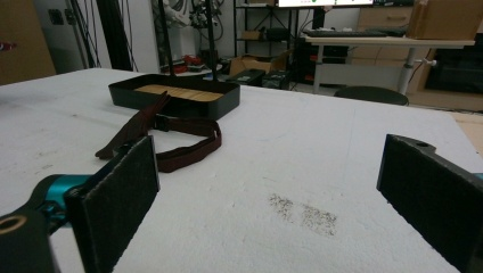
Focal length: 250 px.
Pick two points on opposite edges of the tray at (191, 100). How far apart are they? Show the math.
Real span: about 20.2 cm
Edges: (109, 89), (238, 103)
Span in pixels = sqrt((238 - 109)^2 + (103 - 89)^2) = 130 px
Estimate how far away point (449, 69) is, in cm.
200.5
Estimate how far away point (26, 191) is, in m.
0.206
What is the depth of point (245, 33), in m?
3.035
